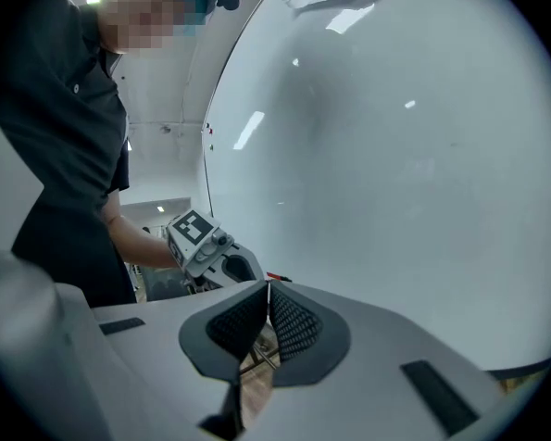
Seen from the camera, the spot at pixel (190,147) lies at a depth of 2.556 meters.
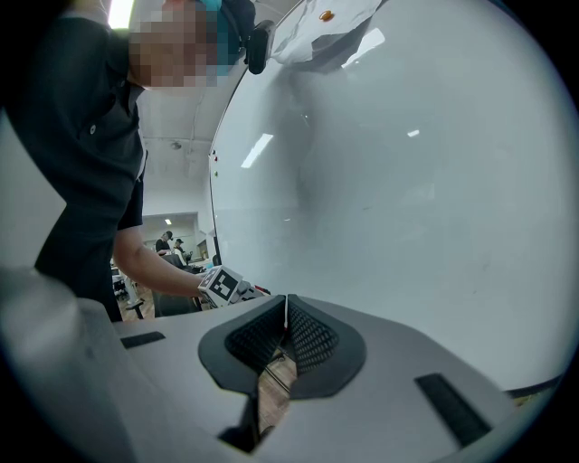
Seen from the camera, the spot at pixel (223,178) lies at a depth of 0.538 meters.
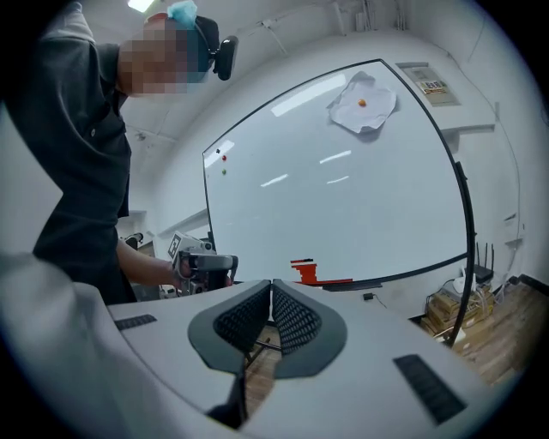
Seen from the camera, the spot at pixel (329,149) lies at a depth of 0.422 meters.
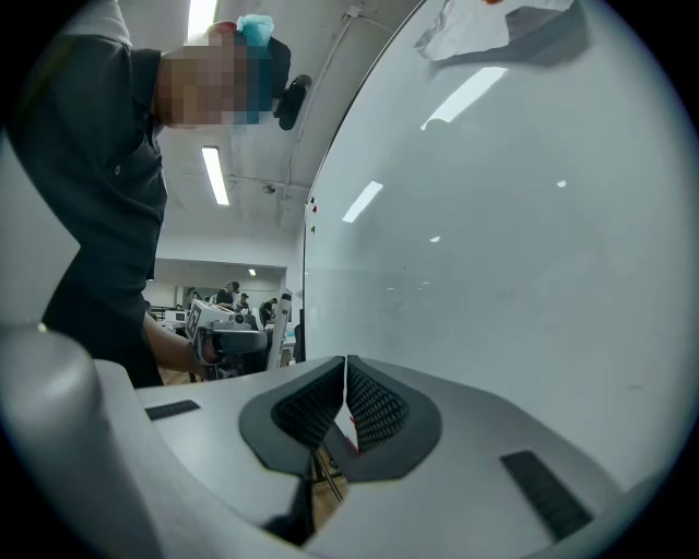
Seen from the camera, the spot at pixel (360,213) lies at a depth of 0.286 meters.
